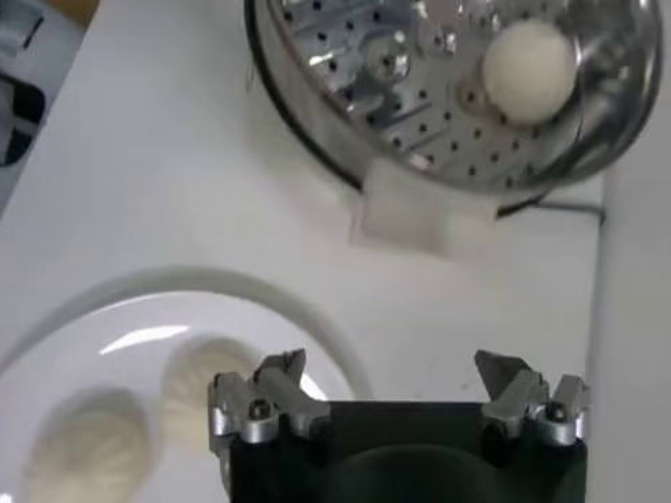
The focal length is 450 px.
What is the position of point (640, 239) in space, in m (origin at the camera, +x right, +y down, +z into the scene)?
(0.343, -0.013, 0.475)

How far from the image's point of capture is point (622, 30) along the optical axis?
332mm

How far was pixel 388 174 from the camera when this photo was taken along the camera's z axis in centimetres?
25.8

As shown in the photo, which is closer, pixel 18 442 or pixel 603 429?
pixel 18 442

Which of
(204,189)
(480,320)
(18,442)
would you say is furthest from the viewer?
(480,320)

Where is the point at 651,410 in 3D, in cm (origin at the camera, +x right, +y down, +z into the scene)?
(30.8, 15.5, 40.9)

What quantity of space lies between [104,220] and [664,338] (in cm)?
53.8

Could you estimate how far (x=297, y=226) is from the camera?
0.446 metres

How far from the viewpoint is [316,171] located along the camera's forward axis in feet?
1.508

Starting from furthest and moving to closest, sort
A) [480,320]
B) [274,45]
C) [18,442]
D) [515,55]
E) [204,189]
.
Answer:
1. [480,320]
2. [204,189]
3. [18,442]
4. [515,55]
5. [274,45]

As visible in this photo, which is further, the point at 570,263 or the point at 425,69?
the point at 570,263

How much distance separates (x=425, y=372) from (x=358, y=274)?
0.122 metres

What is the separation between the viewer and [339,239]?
45.4 centimetres

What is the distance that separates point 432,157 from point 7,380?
1.175ft

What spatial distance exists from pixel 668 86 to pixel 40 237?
26.68 inches

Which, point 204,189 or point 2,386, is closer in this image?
point 2,386

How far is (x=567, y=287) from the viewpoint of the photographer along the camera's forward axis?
1.668 ft

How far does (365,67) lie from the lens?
33.0cm

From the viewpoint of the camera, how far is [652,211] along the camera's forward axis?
1.542ft

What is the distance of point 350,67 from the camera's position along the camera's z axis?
327 millimetres

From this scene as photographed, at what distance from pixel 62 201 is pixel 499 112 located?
376 mm

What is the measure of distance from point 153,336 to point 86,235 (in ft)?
0.347

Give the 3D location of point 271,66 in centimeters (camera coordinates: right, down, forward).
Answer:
(-3.8, -11.2, 27.5)
